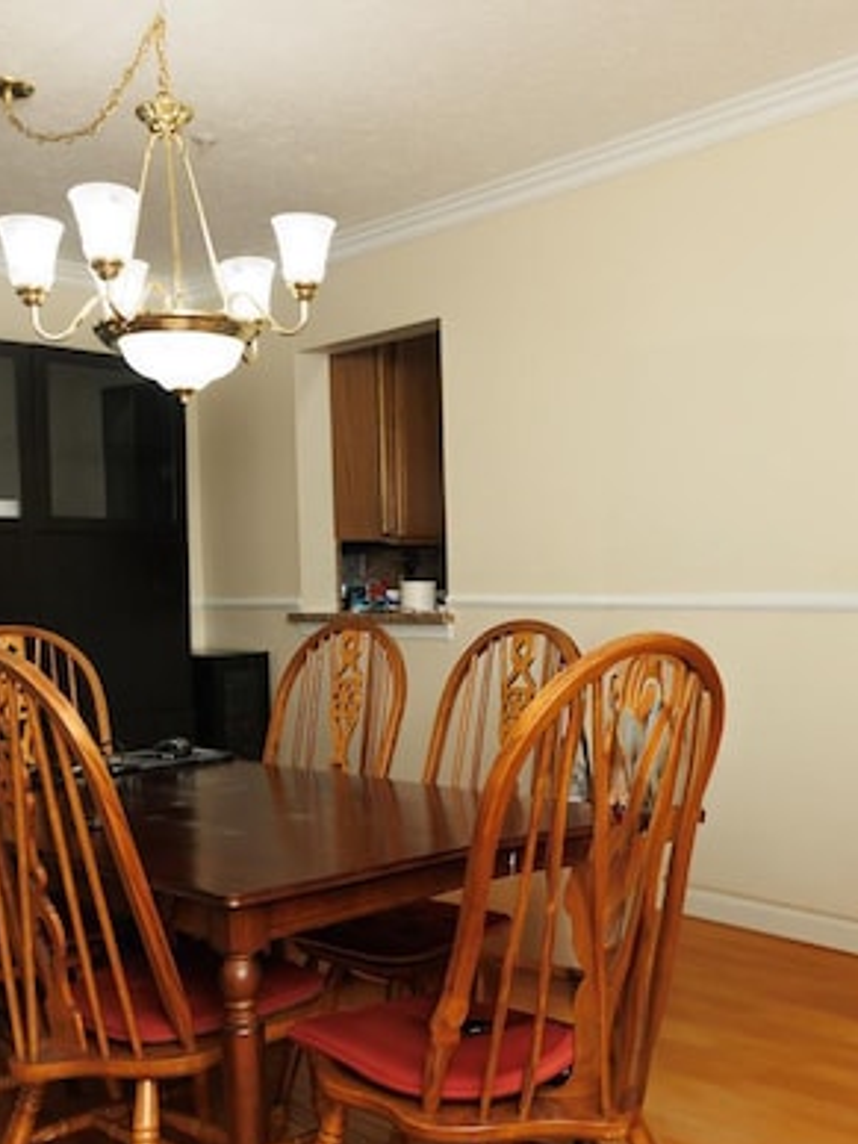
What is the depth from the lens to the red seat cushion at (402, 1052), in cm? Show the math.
Edges: (293, 1032), (572, 1067)
Real size across the view ≈ 37.4 cm
Size in the image = √((572 - 293)² + (1067 - 1032)²) = 281 px
Focal length ≈ 1340 px
Distance from the camera = focal length × real size / size in the image = 1340 × 37.4 / 281 = 178.3 cm
